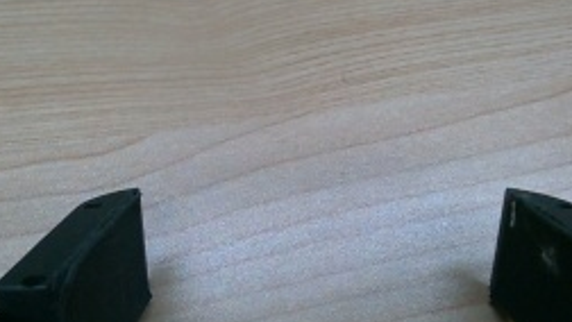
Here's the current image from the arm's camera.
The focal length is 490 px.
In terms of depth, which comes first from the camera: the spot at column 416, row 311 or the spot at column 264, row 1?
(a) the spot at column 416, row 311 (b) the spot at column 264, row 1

(a) the spot at column 416, row 311

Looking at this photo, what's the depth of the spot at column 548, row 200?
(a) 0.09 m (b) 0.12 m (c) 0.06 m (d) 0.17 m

(a) 0.09 m

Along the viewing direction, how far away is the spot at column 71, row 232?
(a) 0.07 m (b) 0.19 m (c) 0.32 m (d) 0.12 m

(a) 0.07 m

